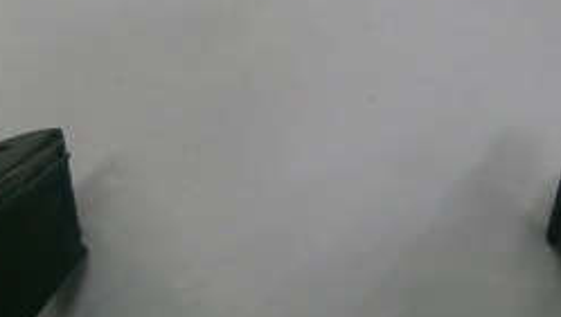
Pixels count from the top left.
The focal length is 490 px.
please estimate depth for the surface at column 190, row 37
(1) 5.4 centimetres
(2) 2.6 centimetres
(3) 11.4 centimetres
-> (3)
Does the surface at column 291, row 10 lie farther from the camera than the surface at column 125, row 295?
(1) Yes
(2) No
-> (1)
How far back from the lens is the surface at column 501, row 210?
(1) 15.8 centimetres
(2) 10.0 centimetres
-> (2)
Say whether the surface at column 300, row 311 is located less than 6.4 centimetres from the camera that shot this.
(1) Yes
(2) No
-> (2)
